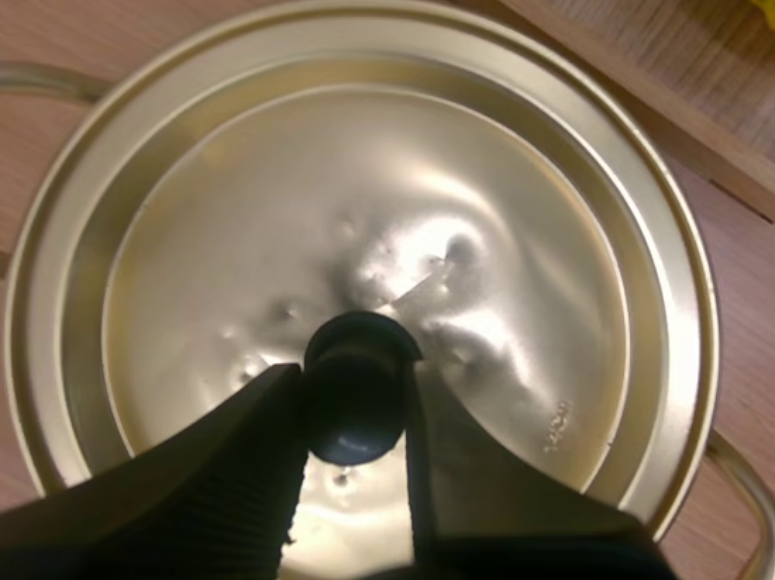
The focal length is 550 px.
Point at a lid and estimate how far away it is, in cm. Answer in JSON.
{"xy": [323, 158], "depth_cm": 13.8}
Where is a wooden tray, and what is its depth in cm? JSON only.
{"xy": [758, 116], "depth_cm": 19.0}
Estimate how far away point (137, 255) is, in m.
0.139
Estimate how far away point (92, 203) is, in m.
0.126
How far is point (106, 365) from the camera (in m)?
0.141
